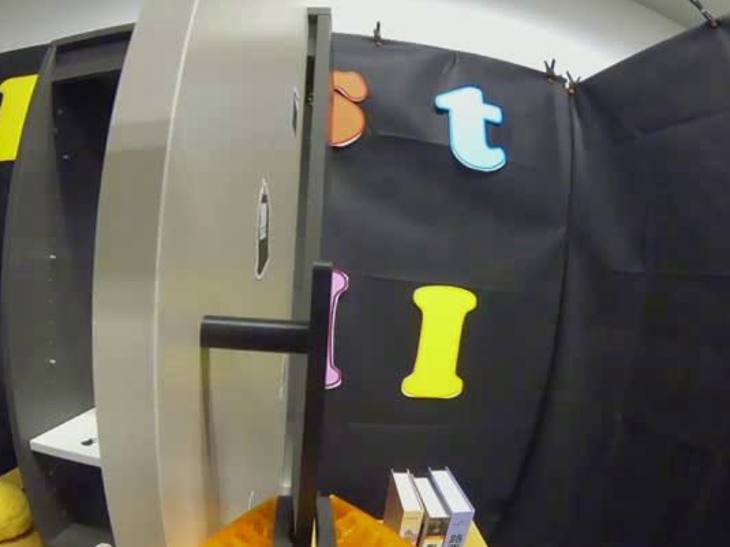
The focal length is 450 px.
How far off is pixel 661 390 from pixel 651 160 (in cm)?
51.1

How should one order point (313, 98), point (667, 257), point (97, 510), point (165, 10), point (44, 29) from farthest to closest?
point (44, 29), point (667, 257), point (97, 510), point (313, 98), point (165, 10)

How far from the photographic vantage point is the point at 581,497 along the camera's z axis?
30.83 inches

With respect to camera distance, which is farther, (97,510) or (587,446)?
(587,446)

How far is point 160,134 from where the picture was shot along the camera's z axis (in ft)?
0.302

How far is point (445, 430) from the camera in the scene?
37.53 inches

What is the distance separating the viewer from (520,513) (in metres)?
0.937

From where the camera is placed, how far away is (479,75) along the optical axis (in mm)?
986

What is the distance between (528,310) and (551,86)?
2.166 ft

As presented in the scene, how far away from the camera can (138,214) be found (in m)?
0.091

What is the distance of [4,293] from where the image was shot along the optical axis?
387mm

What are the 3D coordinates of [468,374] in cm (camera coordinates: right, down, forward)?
(24.3, 25.6, 95.9)

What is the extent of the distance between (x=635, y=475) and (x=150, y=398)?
930 millimetres

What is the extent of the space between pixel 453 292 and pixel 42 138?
843mm

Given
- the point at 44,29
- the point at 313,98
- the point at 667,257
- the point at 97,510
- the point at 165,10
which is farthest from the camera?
the point at 44,29

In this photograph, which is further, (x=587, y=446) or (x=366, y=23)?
(x=366, y=23)

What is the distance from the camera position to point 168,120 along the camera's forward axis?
0.303ft

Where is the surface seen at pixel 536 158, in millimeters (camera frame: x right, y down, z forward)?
(423, -315, 975)

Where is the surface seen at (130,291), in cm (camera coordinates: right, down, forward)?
(-5.4, 0.4, 9.0)

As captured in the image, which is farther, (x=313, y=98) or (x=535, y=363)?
(x=535, y=363)

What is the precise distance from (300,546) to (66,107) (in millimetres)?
649

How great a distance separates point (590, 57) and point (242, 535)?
1.445 metres

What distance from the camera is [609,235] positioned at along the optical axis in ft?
2.825
